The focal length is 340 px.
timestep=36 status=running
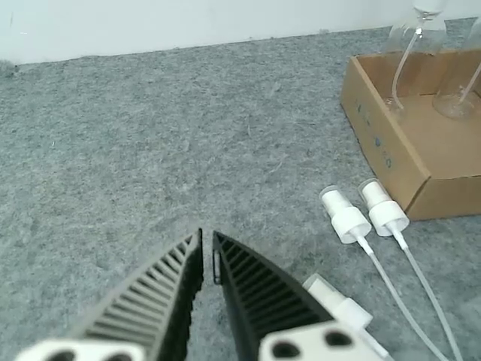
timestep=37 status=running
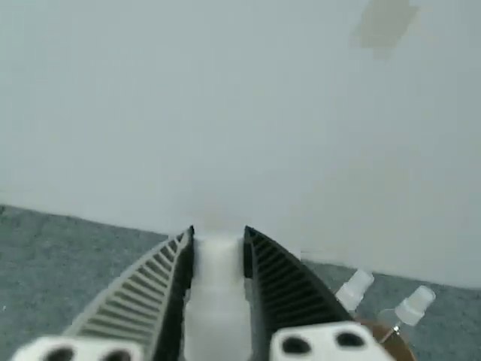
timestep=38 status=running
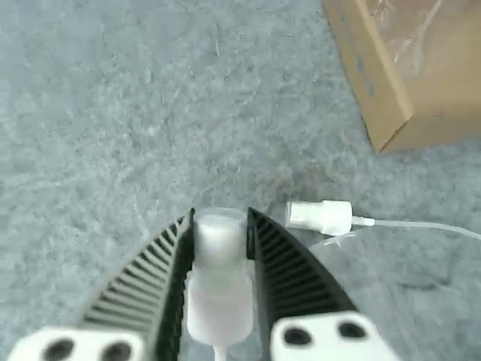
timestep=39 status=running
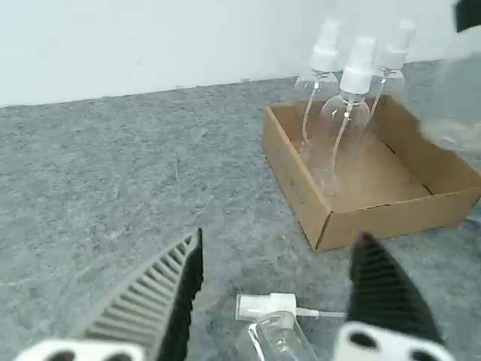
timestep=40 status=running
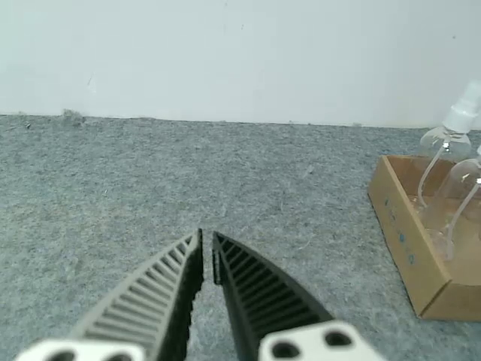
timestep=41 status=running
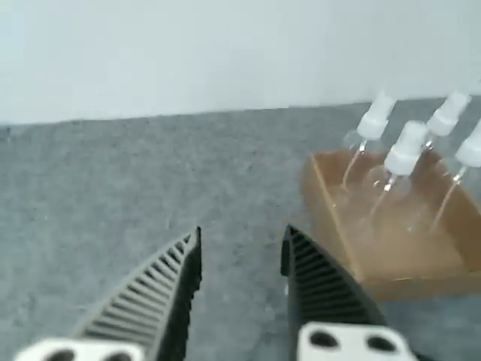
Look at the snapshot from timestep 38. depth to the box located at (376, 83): 24.8 centimetres
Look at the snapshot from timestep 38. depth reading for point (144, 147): 26.2 centimetres
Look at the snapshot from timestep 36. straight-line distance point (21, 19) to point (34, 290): 33.9 centimetres
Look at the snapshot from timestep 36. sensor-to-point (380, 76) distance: 33.9 centimetres
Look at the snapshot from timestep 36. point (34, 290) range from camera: 24.6 centimetres
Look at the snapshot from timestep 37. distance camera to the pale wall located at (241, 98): 43.3 centimetres
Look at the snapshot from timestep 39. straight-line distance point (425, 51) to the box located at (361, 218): 49.0 centimetres
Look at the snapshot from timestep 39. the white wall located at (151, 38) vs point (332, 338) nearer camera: point (332, 338)
